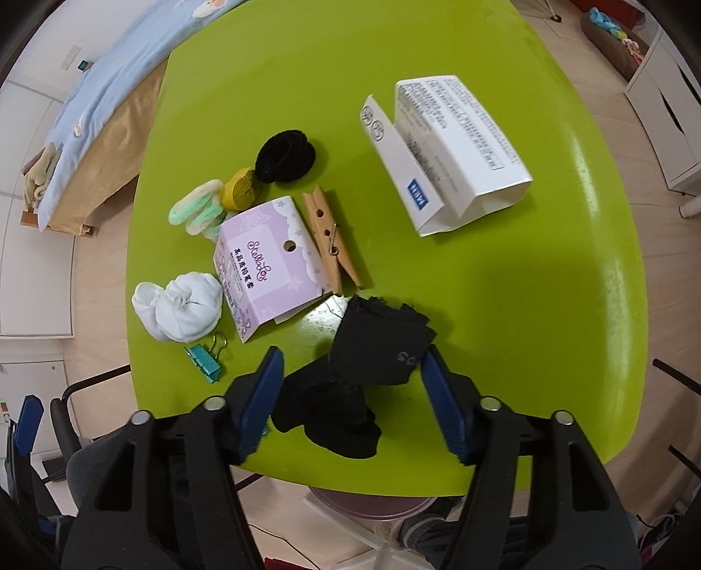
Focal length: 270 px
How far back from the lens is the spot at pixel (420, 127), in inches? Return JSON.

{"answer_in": 3.7}

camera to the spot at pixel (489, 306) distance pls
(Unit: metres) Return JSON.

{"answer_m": 0.120}

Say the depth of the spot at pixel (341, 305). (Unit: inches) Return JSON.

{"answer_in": 5.5}

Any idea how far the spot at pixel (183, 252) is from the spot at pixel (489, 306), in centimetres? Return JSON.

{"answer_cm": 21.2}

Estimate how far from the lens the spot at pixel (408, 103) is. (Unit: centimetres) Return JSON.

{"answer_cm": 9.4}

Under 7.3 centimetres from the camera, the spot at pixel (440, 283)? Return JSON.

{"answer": false}

